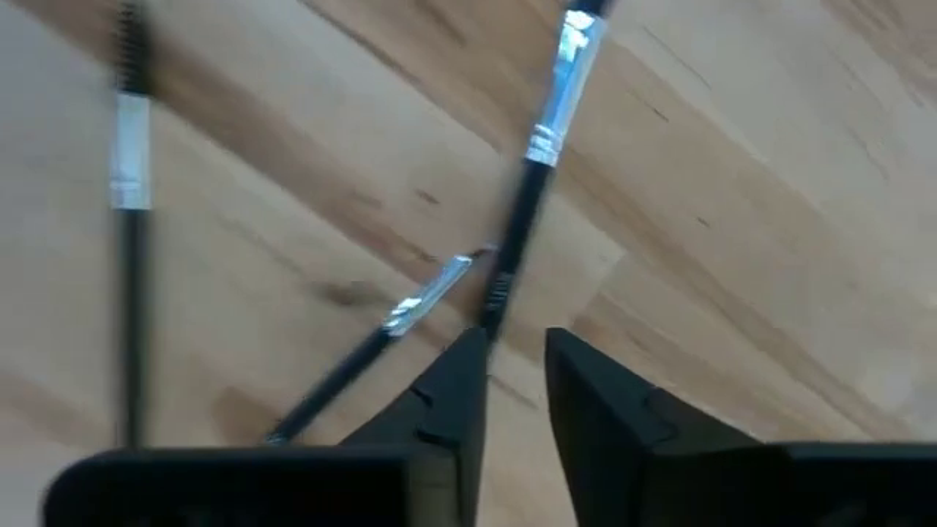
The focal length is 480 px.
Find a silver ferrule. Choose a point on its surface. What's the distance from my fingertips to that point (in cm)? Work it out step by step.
Where the fingertips would meet: pixel (523, 345), depth: about 10.9 cm
Silver ferrule: pixel (132, 141), depth: about 12.7 cm
Forward = object depth - fingertip depth = 12.7 - 10.9 = 1.8 cm
Right of the fingertips: about -10.4 cm
Down from the fingertips: about -5.2 cm
Straight-line distance = sqrt(forward^2 + right^2 + down^2) = sqrt(1.8^2 + (-10.4)^2 + (-5.2)^2) = 11.8 cm
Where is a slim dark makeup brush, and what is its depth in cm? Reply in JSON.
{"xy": [135, 81], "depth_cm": 12.5}
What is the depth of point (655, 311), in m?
0.146
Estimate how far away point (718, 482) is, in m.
0.044
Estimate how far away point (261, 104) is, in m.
0.129
